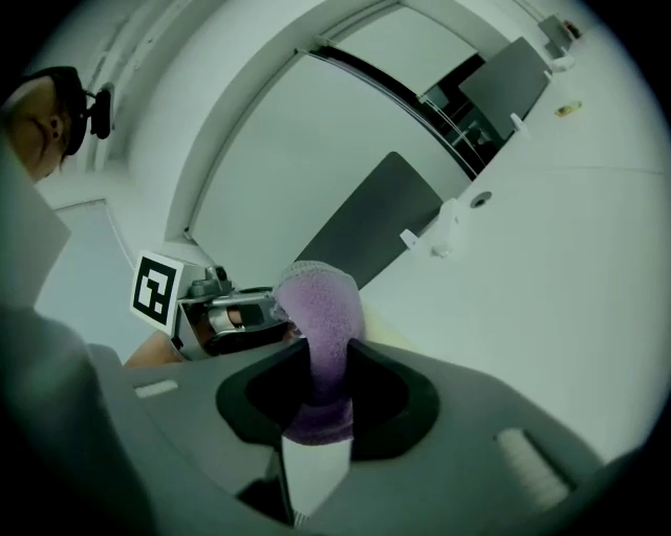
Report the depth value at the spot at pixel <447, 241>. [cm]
29.5
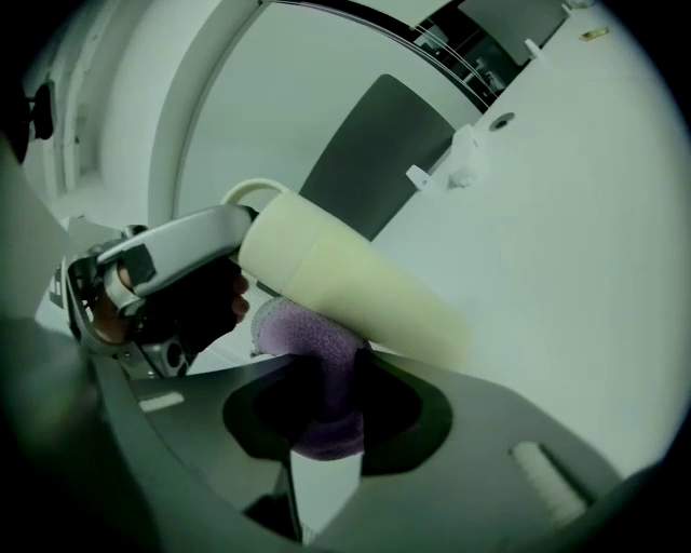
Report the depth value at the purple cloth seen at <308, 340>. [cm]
9.1
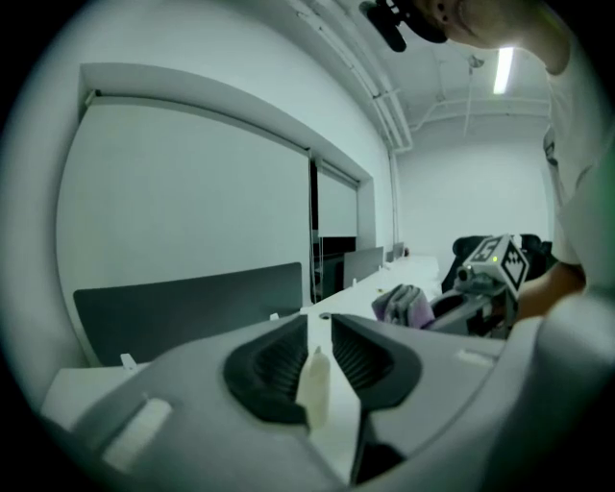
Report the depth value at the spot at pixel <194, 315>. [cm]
34.1
